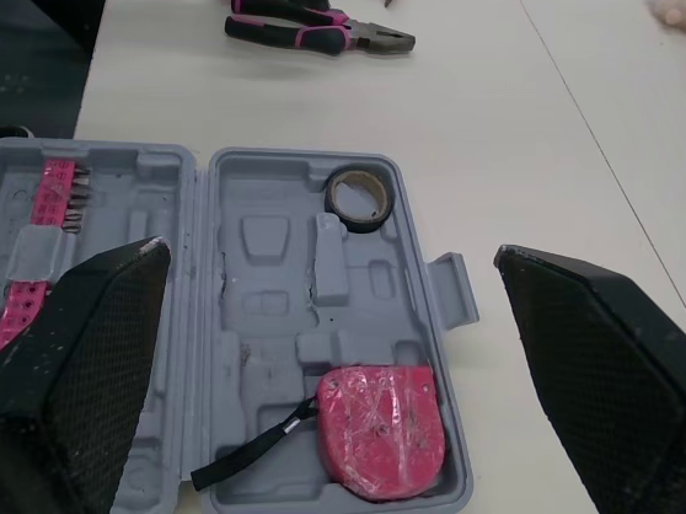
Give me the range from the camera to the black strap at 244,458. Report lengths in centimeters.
~20.4 cm
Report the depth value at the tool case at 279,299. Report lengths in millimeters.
~258 mm
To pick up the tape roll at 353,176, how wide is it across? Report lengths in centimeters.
~4.2 cm
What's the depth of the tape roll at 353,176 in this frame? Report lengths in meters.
~0.303 m
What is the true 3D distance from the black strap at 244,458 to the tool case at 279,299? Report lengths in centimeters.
~8.1 cm
